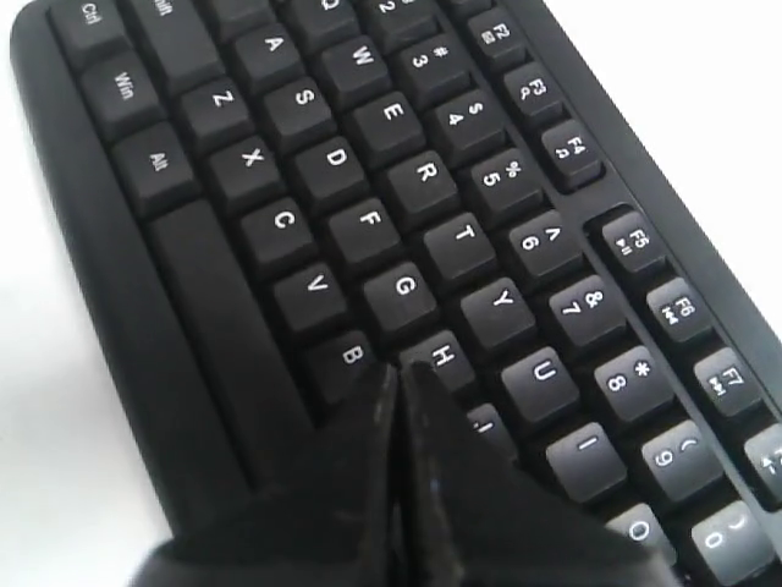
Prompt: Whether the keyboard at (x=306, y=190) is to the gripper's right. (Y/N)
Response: N

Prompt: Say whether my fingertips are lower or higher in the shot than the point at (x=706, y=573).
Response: In the shot, the fingertips appear higher than the point at (x=706, y=573).

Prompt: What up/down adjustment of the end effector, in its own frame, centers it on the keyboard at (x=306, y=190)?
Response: Go 4.0 centimeters up.

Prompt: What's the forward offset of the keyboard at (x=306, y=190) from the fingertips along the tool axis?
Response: 4.6 centimeters in the pointing direction.

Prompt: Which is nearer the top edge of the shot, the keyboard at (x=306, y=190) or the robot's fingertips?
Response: The keyboard at (x=306, y=190) is closer to the top edge than the robot's fingertips.

